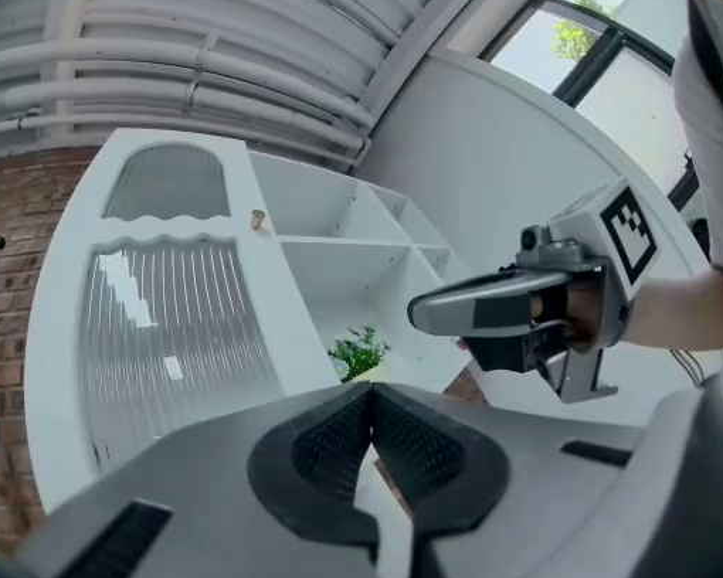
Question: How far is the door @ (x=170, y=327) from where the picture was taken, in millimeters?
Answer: 172 mm

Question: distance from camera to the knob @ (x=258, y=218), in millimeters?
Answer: 273 mm

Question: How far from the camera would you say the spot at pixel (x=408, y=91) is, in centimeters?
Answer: 110.7 cm

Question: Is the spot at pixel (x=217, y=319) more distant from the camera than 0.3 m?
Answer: No

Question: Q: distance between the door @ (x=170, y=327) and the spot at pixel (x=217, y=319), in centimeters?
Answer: 4.8 cm

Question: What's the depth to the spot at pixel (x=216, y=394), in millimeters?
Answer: 165 mm

